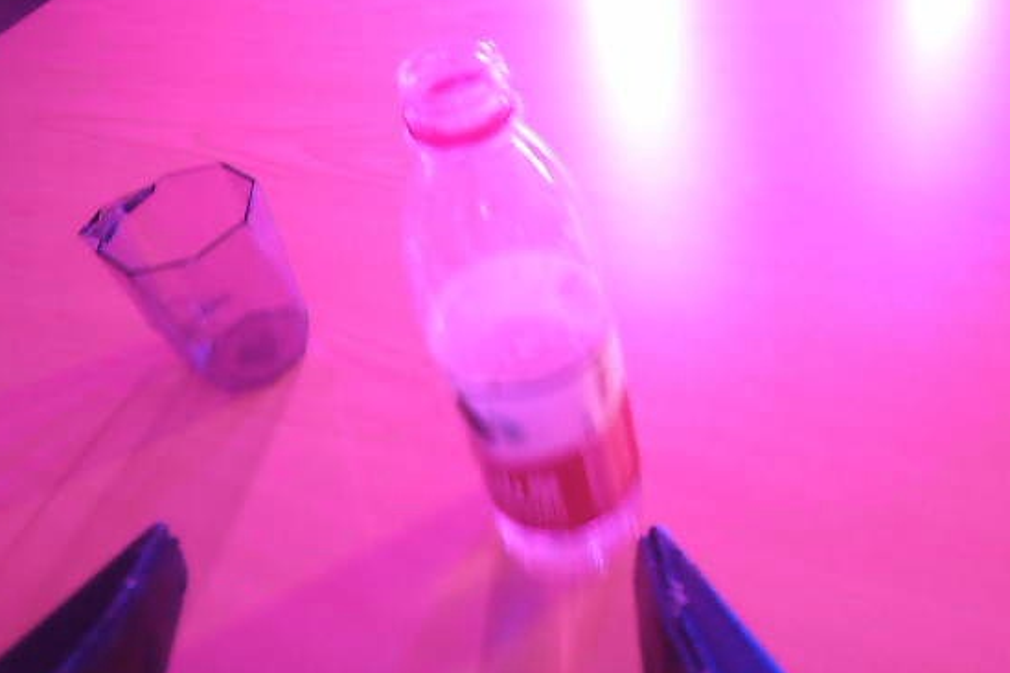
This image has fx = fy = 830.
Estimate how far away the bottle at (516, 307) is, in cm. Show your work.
Physical size ≈ 5.8 cm
Edges: (426, 335), (599, 283)
Size in pixels = √((599 − 426)² + (335 − 283)²) = 181 px
Depth = focal length × physical size / size in pixels = 830 × 5.8 / 181 = 26.6 cm
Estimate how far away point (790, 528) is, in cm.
34.5
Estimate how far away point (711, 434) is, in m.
0.385
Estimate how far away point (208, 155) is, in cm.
66.6
